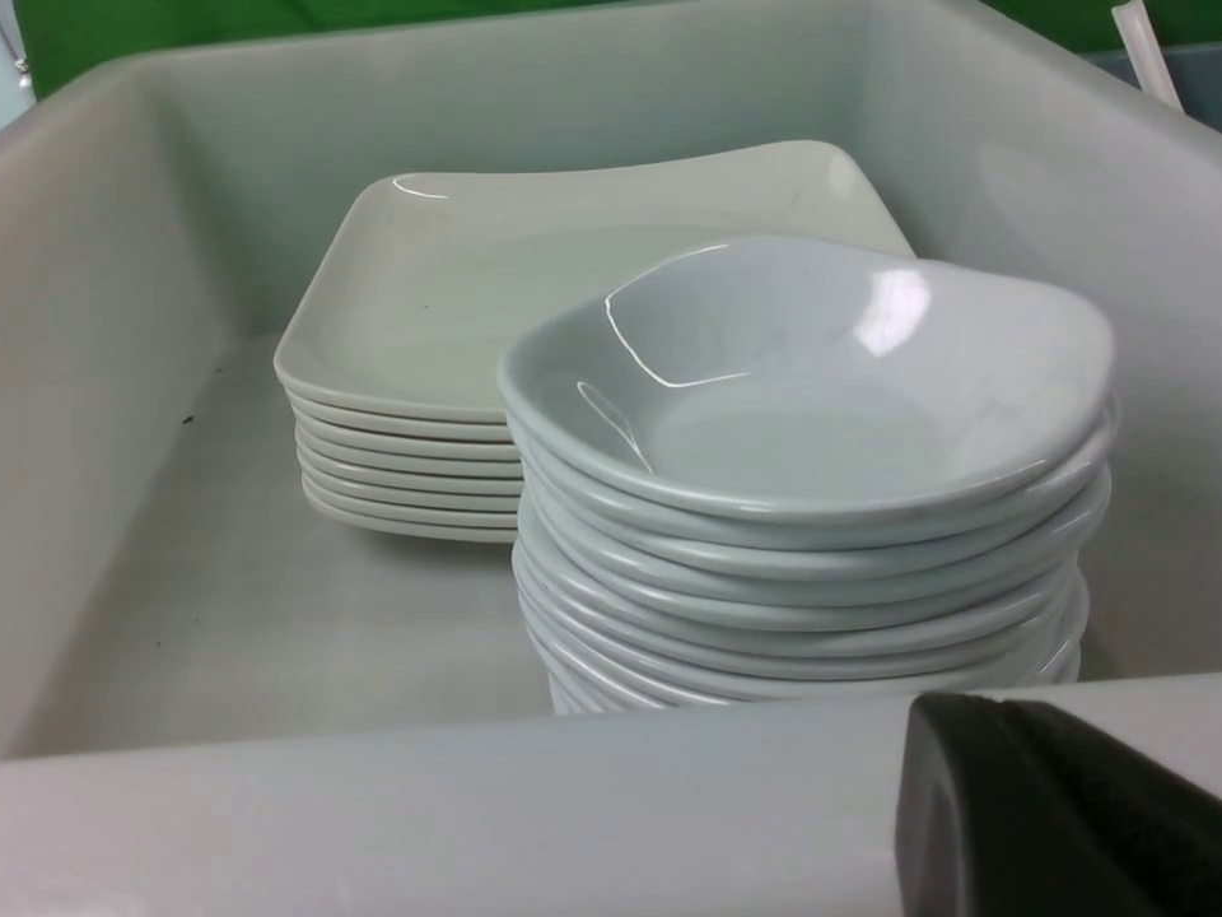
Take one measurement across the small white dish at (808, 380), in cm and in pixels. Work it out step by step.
Actual size: about 13.1 cm
Edges: (506, 354), (1103, 409)
Apparent size = sqrt((1103 - 506)^2 + (409 - 354)^2) = 600 px
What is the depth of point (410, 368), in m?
0.43
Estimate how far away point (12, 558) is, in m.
0.38
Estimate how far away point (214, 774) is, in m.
0.14
